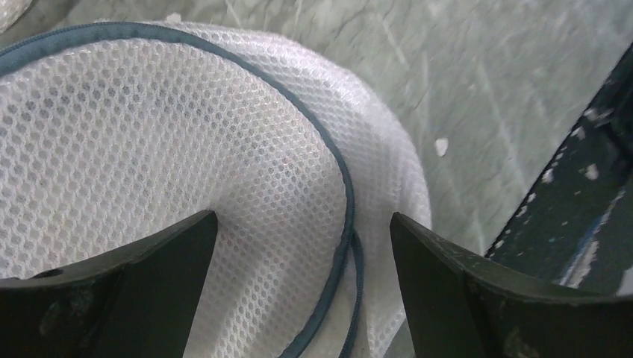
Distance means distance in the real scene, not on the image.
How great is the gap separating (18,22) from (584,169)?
33.6cm

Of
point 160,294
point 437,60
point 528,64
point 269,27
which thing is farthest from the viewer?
point 528,64

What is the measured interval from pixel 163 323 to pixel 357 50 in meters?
0.16

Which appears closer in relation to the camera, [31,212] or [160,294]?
[160,294]

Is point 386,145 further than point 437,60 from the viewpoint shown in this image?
No

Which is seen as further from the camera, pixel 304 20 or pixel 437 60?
pixel 437 60

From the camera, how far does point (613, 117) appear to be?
9.08 inches

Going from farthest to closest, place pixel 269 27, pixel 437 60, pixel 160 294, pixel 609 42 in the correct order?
1. pixel 609 42
2. pixel 437 60
3. pixel 269 27
4. pixel 160 294

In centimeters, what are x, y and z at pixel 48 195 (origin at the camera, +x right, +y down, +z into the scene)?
(-10.0, 0.5, 11.9)

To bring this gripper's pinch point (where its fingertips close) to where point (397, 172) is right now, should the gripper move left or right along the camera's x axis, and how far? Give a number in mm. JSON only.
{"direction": "right", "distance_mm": 43}

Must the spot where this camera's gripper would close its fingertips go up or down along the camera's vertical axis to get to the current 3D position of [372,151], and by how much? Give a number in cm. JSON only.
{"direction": "up", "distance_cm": 3.1}

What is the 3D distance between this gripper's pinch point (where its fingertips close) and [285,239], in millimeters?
14

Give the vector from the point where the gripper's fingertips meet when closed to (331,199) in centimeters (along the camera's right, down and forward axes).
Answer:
(1.3, -0.9, 0.5)

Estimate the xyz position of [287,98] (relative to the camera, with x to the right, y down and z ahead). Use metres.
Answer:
(-0.012, -0.037, 0.143)

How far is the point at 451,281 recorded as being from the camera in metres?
0.08

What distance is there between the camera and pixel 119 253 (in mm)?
93

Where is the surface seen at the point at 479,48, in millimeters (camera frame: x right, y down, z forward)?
(102, -83, 200)

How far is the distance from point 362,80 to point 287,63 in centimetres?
5.6

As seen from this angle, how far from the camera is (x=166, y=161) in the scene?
135mm

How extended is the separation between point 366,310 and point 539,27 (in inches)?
8.44

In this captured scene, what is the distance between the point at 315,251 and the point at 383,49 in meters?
0.12

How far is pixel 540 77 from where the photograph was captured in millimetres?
215

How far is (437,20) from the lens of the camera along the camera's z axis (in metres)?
0.19

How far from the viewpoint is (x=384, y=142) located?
144mm

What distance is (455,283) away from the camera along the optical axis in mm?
81

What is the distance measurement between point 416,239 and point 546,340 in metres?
0.06

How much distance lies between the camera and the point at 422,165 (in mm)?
192
